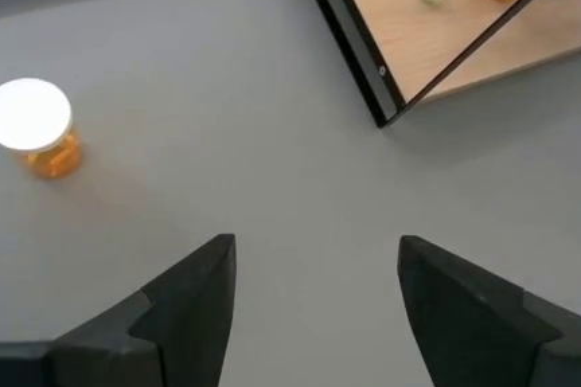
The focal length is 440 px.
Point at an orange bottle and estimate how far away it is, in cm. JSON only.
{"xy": [34, 131], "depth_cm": 24.3}
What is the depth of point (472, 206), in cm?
38.0
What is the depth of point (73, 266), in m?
0.289
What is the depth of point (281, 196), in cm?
33.9
